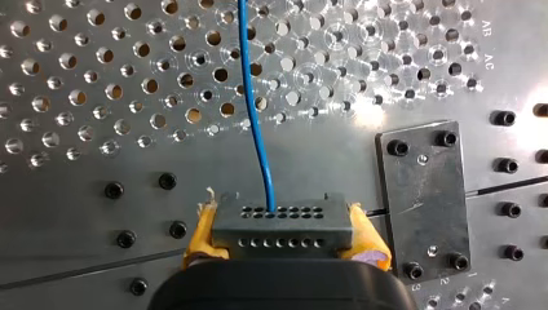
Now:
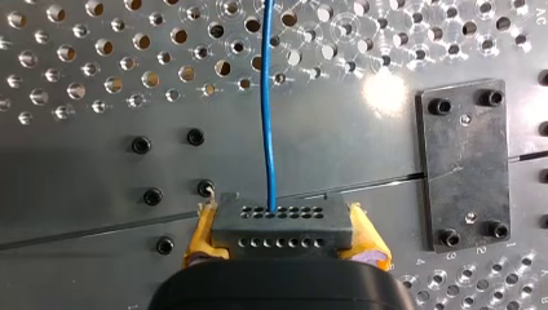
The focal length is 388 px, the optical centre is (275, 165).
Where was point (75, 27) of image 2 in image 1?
[49, 79]
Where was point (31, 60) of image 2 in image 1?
[6, 111]
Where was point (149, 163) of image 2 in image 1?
[122, 207]
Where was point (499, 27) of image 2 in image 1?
[451, 72]
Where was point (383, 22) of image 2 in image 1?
[342, 70]
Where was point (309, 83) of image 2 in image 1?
[276, 127]
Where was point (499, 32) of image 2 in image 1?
[451, 77]
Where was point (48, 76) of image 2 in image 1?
[23, 126]
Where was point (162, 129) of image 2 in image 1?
[134, 174]
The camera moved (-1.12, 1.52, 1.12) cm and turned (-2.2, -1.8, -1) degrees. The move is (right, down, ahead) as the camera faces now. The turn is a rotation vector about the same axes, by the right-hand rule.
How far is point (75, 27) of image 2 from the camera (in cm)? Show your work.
Match in image 1: (49, 79)
Lens distortion: small
Without the rotation = (49, 79) rotated by (2.2, 1.8, 1) degrees = (65, 61)
Shift in y = 61 - 27 = 34 px
Pixels from centre = 61 - 165 = -104 px
Depth = (focal length * move down - pixels from centre * move ahead) / shift = (388 * 1.52 - (-104) * 1.12) / 34 = (589.76 - (-116.48)) / 34 = 706.24 / 34 = 20.8 cm
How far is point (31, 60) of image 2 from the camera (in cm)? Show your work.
Match in image 1: (6, 111)
Lens distortion: small
Without the rotation = (6, 111) rotated by (2.2, 1.8, 1) degrees = (23, 92)
Shift in y = 92 - 60 = 32 px
Pixels from centre = 92 - 165 = -73 px
Depth = (focal length * move down - pixels from centre * move ahead) / shift = (388 * 1.52 - (-73) * 1.12) / 32 = (589.76 - (-81.76)) / 32 = 671.52 / 32 = 21.0 cm
